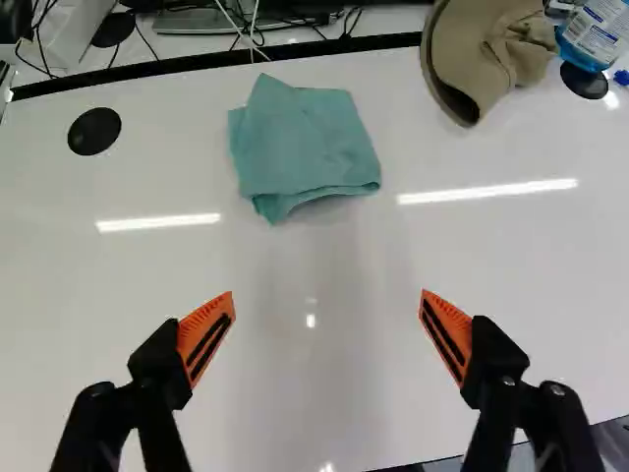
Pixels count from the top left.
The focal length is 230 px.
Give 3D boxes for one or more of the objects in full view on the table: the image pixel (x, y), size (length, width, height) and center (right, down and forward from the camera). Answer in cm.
- teal cloth: [290, 147]; [20.1, 19.5, 4.6]; [-2.0, -13.6, 34.0] cm

